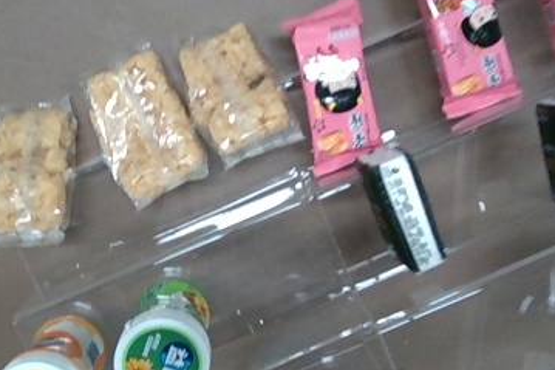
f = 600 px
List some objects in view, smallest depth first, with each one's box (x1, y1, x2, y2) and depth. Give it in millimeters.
- black rectangular package: [357, 147, 445, 272], 364 mm
- packaged sandwich: [179, 23, 303, 167], 452 mm
- packaged sandwich: [87, 50, 209, 209], 457 mm

